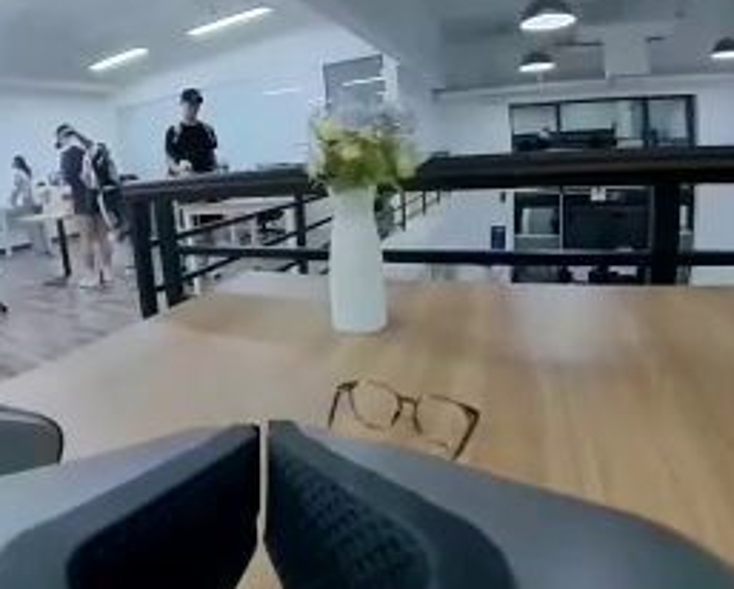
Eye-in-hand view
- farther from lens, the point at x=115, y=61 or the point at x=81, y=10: The point at x=115, y=61.
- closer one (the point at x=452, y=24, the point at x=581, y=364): The point at x=581, y=364.
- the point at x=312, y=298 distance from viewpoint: 2.9 ft.
